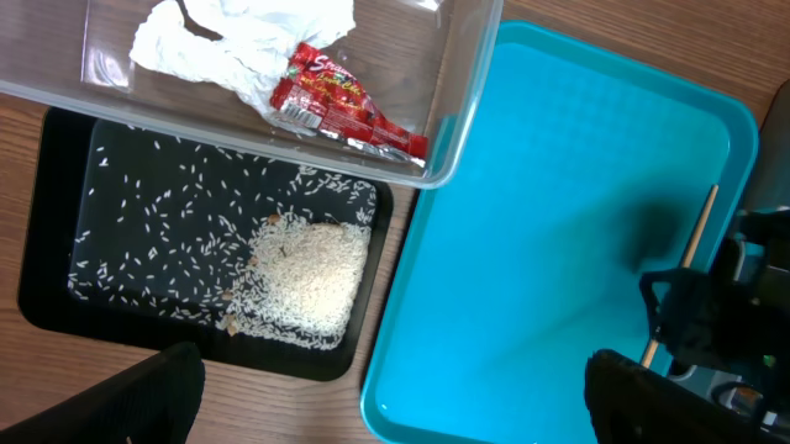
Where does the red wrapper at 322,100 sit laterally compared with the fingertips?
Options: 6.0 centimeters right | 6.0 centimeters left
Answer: 6.0 centimeters left
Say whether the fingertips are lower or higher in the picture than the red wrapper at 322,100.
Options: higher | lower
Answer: lower
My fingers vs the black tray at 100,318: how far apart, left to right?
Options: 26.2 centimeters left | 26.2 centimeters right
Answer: 26.2 centimeters left
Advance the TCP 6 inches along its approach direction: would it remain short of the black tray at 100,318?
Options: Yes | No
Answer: Yes
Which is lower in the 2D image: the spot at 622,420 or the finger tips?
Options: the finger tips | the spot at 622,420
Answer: the spot at 622,420
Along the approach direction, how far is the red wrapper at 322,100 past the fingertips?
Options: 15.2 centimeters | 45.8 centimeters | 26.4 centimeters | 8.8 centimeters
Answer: 26.4 centimeters
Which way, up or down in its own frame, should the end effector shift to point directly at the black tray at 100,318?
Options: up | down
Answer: down
